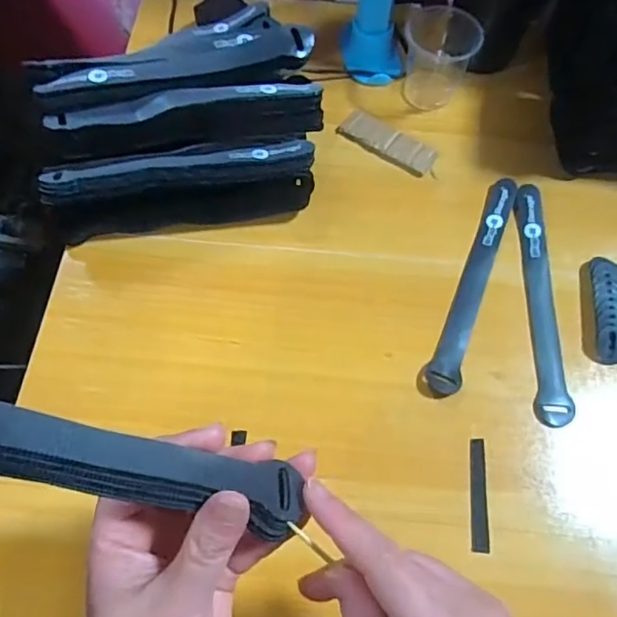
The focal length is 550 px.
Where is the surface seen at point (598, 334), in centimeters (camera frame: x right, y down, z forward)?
(22.0, 1.9, 41.6)

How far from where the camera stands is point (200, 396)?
387 millimetres

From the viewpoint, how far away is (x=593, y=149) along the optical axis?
0.472 metres

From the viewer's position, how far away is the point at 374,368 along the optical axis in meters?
0.407

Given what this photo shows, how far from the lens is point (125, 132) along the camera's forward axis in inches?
15.82

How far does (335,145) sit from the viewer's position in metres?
0.505

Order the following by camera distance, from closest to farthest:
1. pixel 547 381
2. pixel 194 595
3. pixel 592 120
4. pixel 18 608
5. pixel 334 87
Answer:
pixel 194 595 < pixel 18 608 < pixel 547 381 < pixel 592 120 < pixel 334 87

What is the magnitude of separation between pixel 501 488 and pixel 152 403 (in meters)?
0.244

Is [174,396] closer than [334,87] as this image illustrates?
Yes

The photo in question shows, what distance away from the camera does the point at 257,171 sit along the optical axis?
441mm

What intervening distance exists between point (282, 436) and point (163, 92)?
0.270 metres

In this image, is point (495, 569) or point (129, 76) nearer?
point (495, 569)

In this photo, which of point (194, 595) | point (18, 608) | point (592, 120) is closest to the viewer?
point (194, 595)

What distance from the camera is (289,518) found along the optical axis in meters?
0.233

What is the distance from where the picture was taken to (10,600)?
336 mm

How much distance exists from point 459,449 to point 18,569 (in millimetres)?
296

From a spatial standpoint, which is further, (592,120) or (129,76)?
(592,120)

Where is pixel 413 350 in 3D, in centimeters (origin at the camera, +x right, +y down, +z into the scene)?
(7.9, 3.1, 41.0)

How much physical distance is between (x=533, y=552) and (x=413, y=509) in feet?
0.257

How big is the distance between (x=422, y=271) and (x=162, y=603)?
0.312m

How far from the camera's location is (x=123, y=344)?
0.399 meters

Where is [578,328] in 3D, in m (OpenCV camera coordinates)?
(0.209, 0.016, 0.424)

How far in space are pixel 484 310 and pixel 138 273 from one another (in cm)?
27.2
